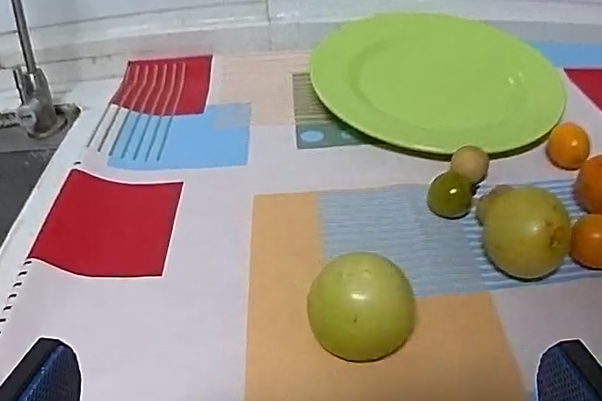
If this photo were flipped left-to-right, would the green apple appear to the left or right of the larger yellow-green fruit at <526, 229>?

Right

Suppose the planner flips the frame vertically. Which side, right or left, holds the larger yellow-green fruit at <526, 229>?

Right

